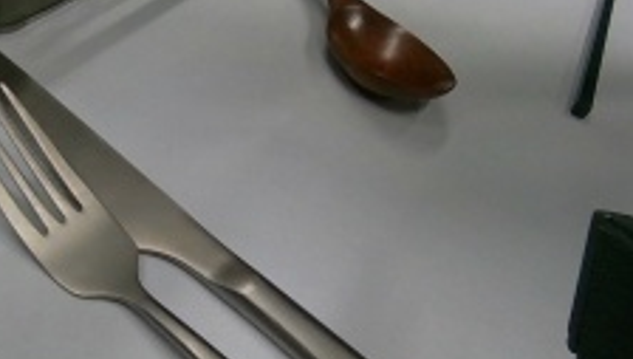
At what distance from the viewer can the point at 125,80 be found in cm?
21.2

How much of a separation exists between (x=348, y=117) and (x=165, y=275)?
100 mm

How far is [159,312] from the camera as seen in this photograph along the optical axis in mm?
151

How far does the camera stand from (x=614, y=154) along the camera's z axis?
0.261 m

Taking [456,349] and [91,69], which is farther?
[91,69]

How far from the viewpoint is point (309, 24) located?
270mm

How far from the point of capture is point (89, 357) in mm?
140

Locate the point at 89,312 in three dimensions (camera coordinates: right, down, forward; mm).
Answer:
(-58, 34, 148)

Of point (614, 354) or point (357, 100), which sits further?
point (357, 100)

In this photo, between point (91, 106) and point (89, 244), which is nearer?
point (89, 244)

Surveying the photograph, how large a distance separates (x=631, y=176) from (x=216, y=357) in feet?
0.601

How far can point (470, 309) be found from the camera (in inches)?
7.32

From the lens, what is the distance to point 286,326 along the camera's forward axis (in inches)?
6.25

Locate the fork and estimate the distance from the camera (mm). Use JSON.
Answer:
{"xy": [72, 233], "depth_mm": 160}

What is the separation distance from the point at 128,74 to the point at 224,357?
11.4cm

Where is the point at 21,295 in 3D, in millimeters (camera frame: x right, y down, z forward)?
(-75, 29, 145)

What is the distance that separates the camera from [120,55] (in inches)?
8.69

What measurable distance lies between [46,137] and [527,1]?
260mm
